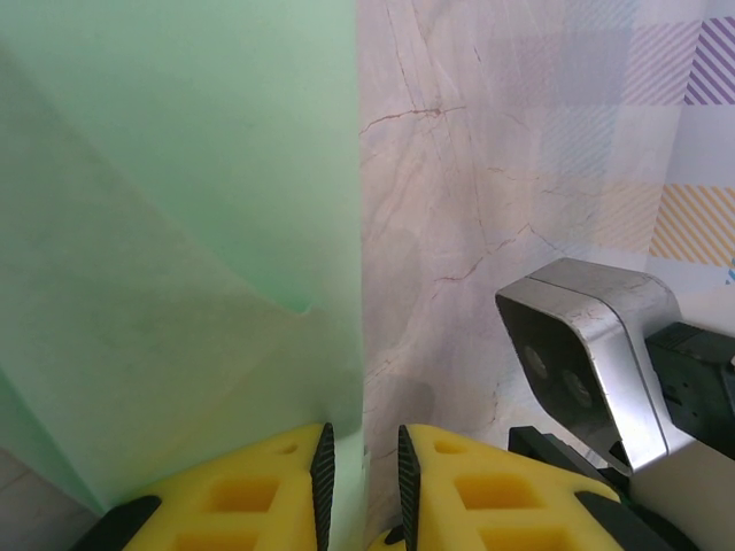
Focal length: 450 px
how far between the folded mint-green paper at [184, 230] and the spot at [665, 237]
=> ~61.2 cm
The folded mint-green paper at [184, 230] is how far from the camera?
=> ~6.4 cm
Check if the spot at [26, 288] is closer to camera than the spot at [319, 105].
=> yes
